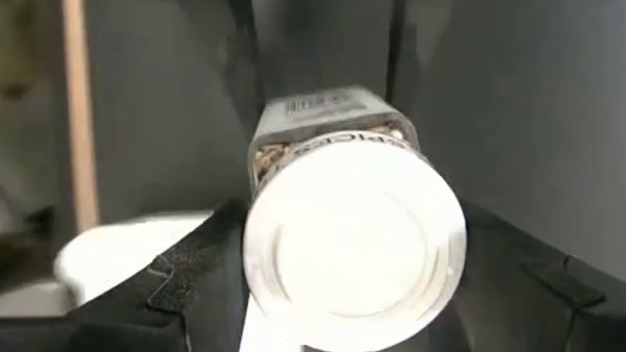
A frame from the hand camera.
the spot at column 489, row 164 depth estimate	382mm
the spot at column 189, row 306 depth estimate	62mm
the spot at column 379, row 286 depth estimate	94mm
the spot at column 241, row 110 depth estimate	195mm
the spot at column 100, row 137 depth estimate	358mm
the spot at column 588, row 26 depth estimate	370mm
